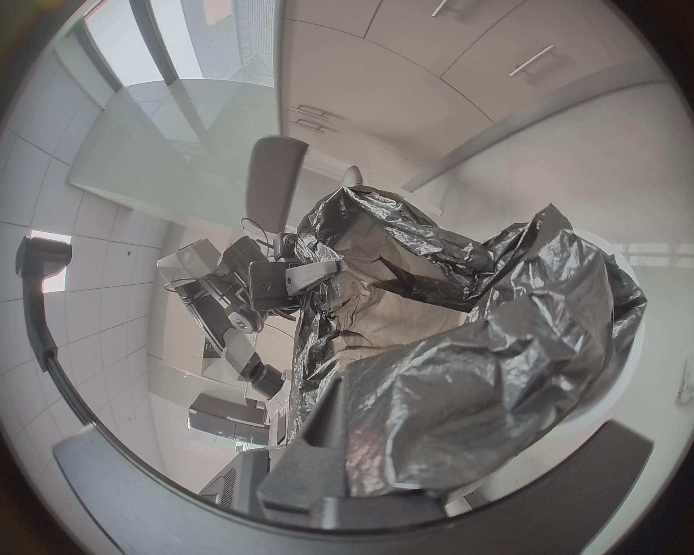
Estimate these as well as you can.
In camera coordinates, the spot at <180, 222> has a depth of 213.9 centimetres.
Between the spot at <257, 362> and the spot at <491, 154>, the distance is 102.7 centimetres.
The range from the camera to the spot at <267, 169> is 60.0 centimetres.
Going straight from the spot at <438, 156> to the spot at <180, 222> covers 326.0 centimetres.
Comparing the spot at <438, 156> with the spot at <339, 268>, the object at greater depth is the spot at <438, 156>.
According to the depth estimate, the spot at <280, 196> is 66.6 centimetres from the camera.
